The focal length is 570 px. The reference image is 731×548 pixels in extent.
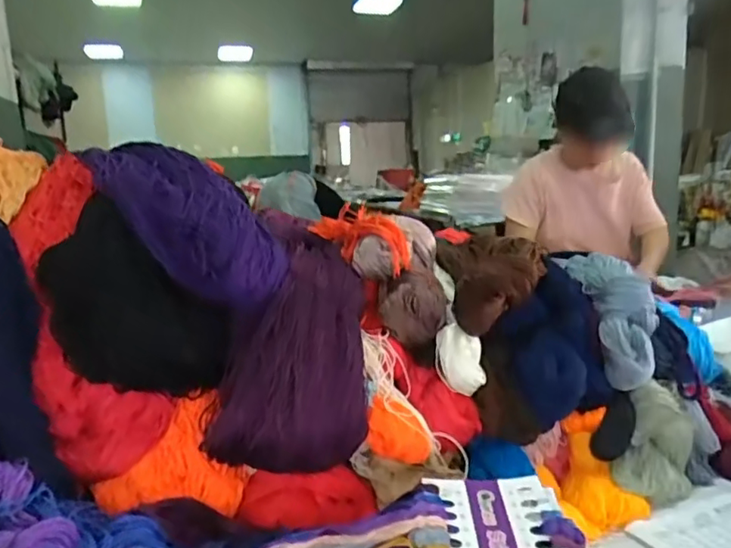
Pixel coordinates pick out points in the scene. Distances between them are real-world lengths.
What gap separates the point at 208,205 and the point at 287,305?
0.115m

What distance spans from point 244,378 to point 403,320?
15.8 cm

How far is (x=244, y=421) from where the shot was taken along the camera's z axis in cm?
46.5

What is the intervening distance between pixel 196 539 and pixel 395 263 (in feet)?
0.987

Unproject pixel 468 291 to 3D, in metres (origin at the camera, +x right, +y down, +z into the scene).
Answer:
(0.095, 0.016, 0.527)

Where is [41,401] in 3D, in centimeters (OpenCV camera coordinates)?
(-26.7, 10.5, 47.3)

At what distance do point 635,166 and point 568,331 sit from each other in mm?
1942

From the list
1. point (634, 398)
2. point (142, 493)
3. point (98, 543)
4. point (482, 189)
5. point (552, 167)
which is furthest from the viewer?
point (482, 189)

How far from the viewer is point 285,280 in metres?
0.520

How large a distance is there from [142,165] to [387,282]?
275 mm

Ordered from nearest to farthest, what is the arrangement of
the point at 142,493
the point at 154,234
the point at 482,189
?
the point at 142,493 → the point at 154,234 → the point at 482,189

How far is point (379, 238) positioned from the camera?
1.900 ft

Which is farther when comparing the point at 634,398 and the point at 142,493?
the point at 634,398

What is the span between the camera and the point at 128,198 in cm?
53.7

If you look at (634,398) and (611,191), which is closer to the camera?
(634,398)

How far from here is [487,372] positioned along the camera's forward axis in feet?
1.783

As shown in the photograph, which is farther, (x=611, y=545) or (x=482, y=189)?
(x=482, y=189)

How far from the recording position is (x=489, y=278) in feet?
1.733

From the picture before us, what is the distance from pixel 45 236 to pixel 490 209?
2.310 m

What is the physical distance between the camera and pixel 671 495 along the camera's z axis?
1.829 ft

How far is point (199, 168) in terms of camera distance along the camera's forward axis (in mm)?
582

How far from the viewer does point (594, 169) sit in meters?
2.205

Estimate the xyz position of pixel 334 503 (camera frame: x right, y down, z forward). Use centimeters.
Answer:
(-2.7, 19.9, 49.6)
